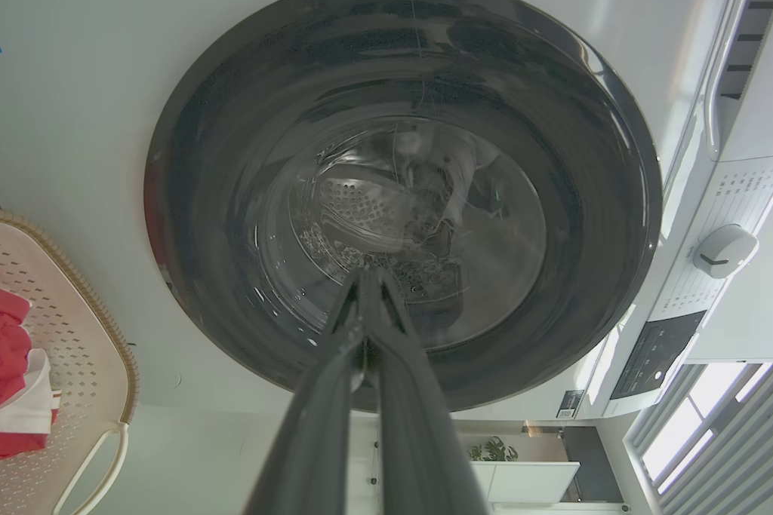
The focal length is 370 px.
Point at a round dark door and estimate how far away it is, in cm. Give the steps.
Pixel: (218, 168)
Endpoints: (148, 156), (659, 221)
Apparent span = √((659 − 148)² + (221 − 156)²) = 515 px
True span ≈ 43.8 cm
Distance from the camera = focal length × true span ÷ apparent span = 370 × 43.8 ÷ 515 = 31.5 cm
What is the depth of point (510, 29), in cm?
24.8
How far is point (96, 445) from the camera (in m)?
0.43
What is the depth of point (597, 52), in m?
0.26
